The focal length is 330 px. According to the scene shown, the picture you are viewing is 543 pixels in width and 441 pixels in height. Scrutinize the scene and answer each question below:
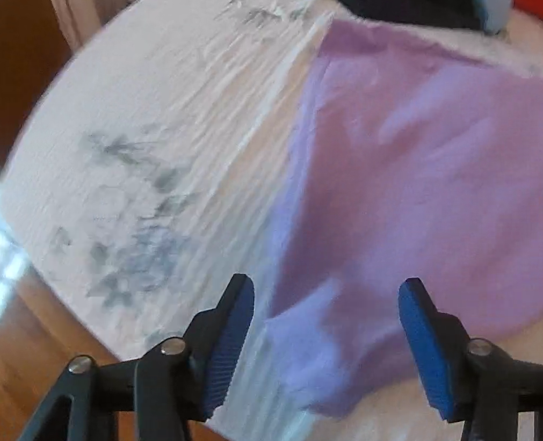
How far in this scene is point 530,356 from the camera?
16.2 cm

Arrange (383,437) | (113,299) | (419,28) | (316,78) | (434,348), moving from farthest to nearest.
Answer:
(419,28) > (316,78) > (113,299) > (383,437) > (434,348)

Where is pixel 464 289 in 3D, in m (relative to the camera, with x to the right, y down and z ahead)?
(0.126, 0.049, 0.190)

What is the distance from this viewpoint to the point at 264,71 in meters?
0.295

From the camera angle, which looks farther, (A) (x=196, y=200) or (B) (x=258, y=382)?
(A) (x=196, y=200)

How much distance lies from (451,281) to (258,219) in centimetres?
13.8

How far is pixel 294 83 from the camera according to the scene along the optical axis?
0.285m

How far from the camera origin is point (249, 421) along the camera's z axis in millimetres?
166

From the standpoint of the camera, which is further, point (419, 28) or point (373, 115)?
point (419, 28)

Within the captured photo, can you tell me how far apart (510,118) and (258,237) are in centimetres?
27.6

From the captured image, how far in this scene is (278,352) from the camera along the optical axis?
0.184 metres

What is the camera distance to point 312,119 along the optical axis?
0.263 meters

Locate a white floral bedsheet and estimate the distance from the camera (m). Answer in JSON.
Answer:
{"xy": [152, 136], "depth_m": 0.264}

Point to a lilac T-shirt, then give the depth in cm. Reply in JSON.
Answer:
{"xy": [458, 179], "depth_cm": 22.9}

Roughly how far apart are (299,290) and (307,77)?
0.199 meters

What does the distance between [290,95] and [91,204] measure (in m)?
0.194

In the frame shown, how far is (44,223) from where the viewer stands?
23.2 centimetres

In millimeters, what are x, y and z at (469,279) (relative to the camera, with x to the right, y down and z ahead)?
(132, 43, 192)

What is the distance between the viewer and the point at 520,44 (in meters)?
0.334
